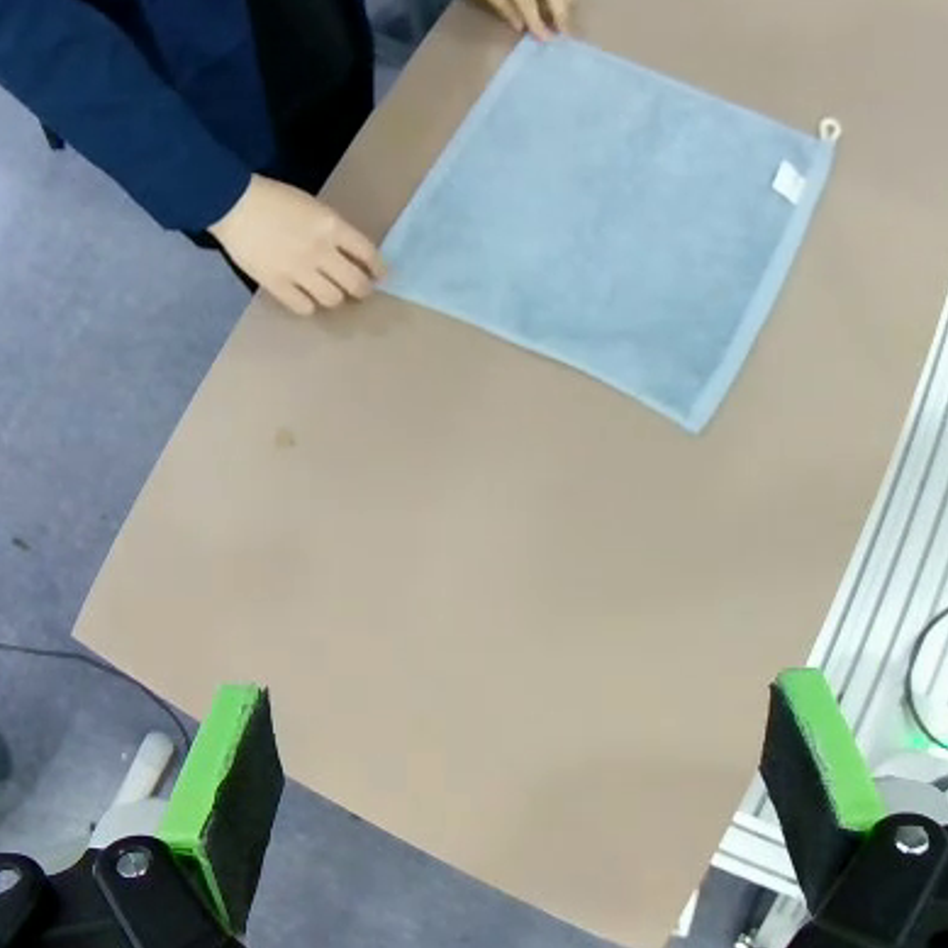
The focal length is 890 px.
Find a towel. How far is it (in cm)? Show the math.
Position in the image: (598, 222)
Edge pixels: (448, 140), (778, 293)
Apparent span = sqrt((778 - 448)^2 + (293 - 140)^2) = 364 px
Actual span: about 35.4 cm
Distance = focal length * actual span / apparent span = 890 * 35.4 / 364 = 86.6 cm
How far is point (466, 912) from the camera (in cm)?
149.7
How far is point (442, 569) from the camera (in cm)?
74.4
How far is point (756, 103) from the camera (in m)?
0.841
